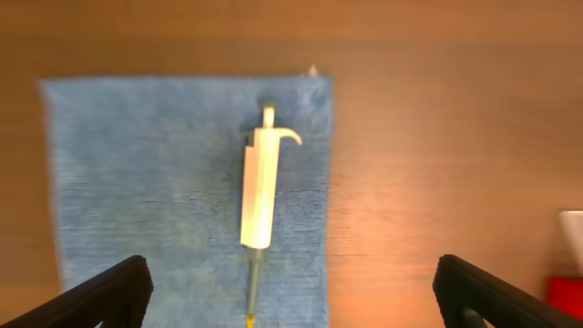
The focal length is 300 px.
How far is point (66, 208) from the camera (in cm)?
32.3
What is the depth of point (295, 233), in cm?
32.7
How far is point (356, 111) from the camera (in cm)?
31.9
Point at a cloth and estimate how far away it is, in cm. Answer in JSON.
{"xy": [148, 139], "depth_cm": 31.7}
